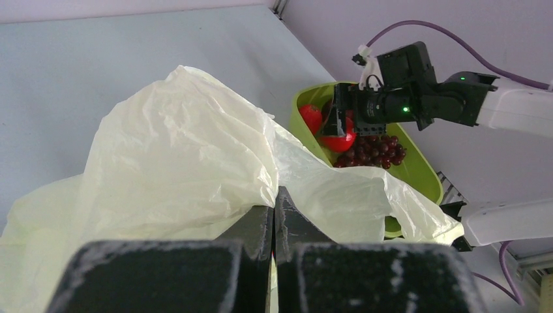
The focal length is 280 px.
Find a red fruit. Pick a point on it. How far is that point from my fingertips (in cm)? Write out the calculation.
Where the fingertips would meet: at (275, 193), depth: about 14.9 cm
Red fruit: at (310, 112), depth: about 60.7 cm
Forward = object depth - fingertip depth = 60.7 - 14.9 = 45.8 cm
Right of the fingertips: about 6.9 cm
Down from the fingertips: about -11.5 cm
Straight-line distance = sqrt(forward^2 + right^2 + down^2) = sqrt(45.8^2 + 6.9^2 + (-11.5)^2) = 47.7 cm
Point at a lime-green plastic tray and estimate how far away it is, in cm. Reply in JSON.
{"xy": [413, 172], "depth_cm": 67.9}
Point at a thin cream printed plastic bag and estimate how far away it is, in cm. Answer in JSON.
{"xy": [194, 158], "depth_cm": 14.3}
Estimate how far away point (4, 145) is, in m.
0.396
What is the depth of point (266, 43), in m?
0.784
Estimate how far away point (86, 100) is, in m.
0.482
